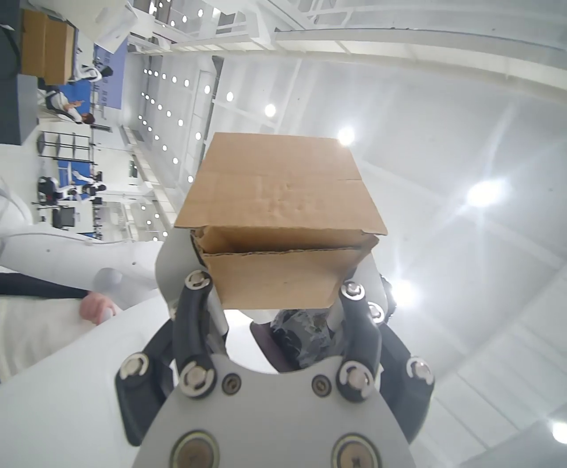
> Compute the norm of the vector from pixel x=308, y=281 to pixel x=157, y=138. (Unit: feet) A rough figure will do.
30 ft
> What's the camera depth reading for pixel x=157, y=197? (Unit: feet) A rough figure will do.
23 ft
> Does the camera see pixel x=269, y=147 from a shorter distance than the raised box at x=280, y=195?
no
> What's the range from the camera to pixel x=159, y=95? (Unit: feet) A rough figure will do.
23 ft
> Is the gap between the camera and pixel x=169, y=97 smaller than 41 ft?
yes
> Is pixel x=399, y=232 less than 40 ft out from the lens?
yes
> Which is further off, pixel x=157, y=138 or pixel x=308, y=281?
pixel x=157, y=138
